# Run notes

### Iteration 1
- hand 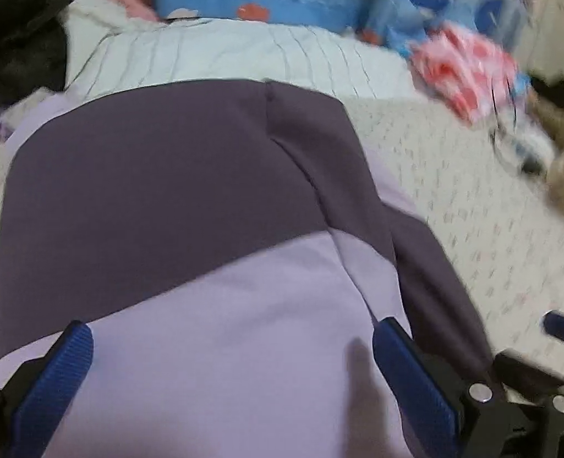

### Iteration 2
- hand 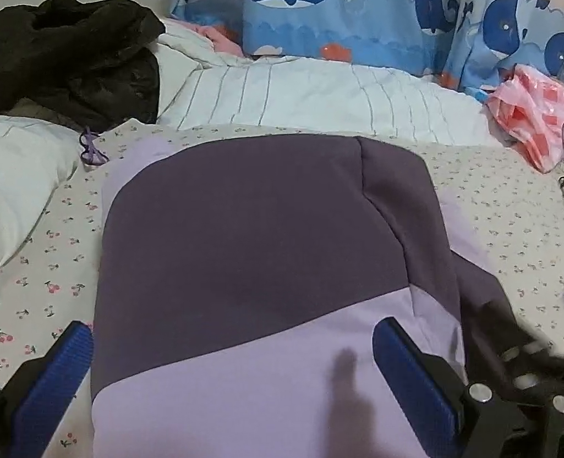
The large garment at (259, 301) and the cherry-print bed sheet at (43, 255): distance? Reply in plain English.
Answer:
It's about 12.3 inches.
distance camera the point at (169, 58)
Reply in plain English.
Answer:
About 27.5 inches from the camera.
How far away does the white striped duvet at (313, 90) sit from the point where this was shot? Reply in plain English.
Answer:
About 30.0 inches.
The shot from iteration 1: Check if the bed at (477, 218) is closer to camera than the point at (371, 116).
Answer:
yes
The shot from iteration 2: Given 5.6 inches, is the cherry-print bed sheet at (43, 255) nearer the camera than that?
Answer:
no
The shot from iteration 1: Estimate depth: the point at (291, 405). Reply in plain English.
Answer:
4.3 inches or so.
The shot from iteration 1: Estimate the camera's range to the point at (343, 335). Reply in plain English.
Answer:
5.0 inches, roughly.
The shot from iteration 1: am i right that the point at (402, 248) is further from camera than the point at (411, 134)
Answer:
no
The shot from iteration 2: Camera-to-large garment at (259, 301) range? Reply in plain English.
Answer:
Looks like 5.7 inches.
